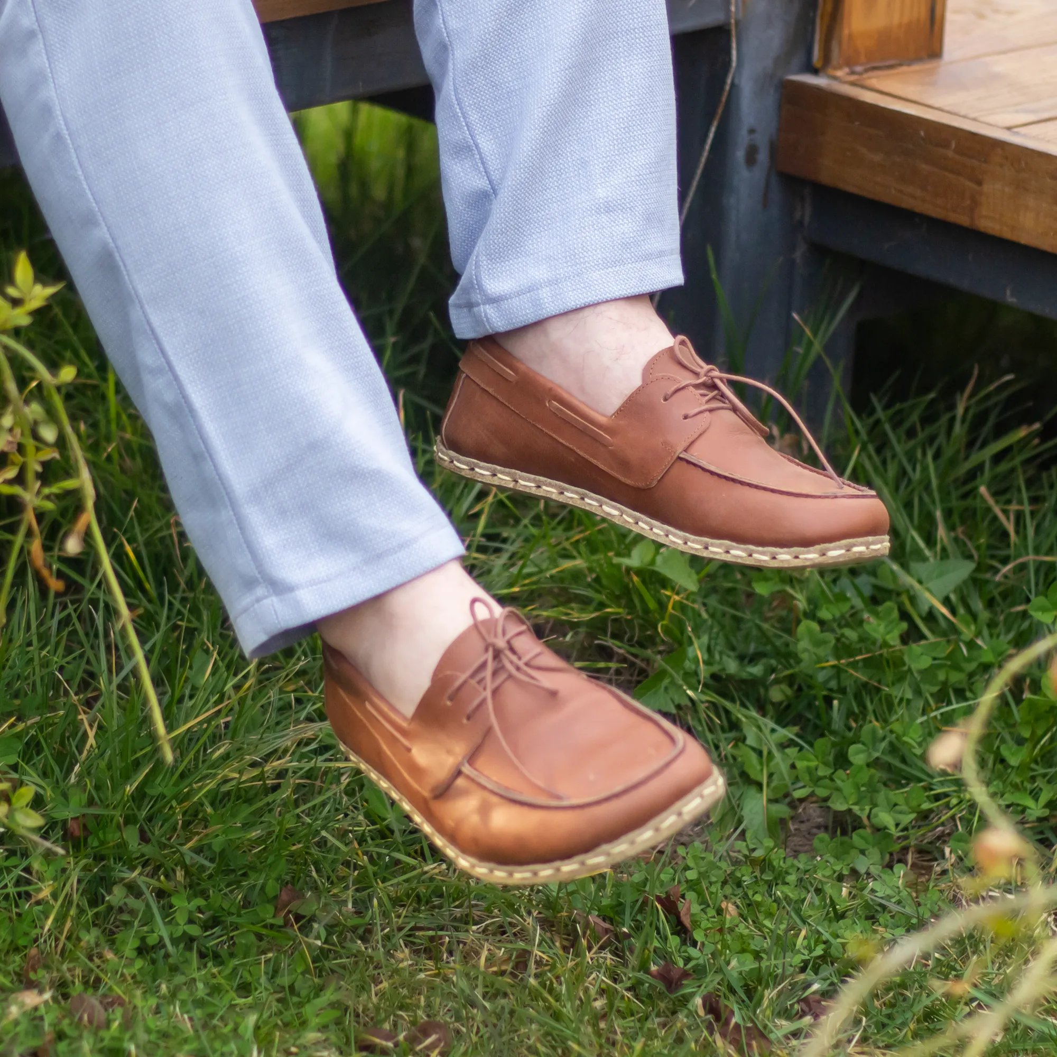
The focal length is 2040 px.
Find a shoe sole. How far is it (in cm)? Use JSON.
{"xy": [661, 529], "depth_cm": 120.7}
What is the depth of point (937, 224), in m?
1.514
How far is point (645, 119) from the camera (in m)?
1.223
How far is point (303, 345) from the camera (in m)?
1.067
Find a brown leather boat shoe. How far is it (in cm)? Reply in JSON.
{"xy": [658, 461], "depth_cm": 120.3}
